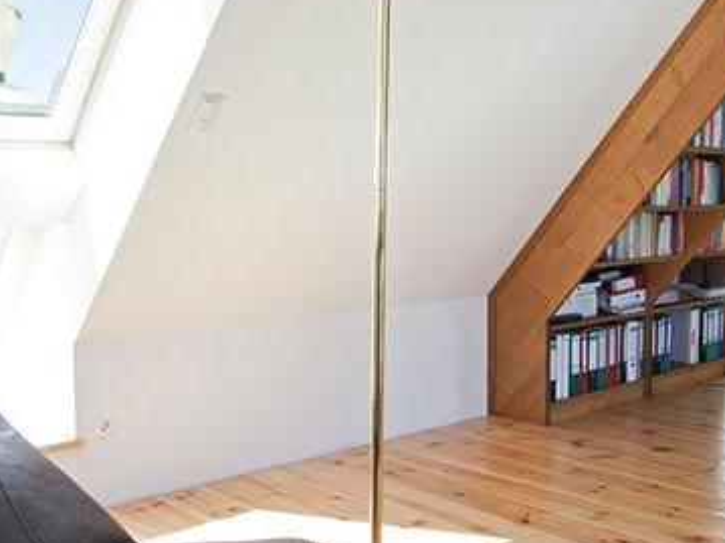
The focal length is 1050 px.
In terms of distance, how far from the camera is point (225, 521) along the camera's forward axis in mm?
3340

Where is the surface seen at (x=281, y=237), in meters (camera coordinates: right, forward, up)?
(-0.27, 3.49, 0.12)

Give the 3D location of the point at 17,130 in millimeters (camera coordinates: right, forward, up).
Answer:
(-1022, 3145, 421)

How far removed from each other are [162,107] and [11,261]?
3.41ft

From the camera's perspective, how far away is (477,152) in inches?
146

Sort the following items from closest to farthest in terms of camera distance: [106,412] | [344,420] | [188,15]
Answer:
[188,15] → [106,412] → [344,420]

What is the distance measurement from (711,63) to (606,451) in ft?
5.03

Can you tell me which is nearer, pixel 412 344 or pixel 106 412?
pixel 106 412

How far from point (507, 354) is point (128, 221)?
6.86 ft

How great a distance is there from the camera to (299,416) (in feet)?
13.2

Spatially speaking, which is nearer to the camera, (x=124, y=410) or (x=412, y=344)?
(x=124, y=410)

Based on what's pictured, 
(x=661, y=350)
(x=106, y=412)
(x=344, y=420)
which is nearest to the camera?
(x=106, y=412)

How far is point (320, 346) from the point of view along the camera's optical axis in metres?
4.06

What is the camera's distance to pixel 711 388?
17.2ft

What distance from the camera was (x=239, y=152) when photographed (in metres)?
3.04

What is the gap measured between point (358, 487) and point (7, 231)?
1.46 m

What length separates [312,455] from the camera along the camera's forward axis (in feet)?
13.3

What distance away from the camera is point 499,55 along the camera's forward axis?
10.9 feet

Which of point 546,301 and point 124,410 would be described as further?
point 546,301

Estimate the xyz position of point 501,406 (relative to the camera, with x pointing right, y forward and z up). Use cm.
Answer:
(61, 466, -59)

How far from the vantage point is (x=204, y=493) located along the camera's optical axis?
364cm

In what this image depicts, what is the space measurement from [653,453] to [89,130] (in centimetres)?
241

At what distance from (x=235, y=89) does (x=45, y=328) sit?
116cm
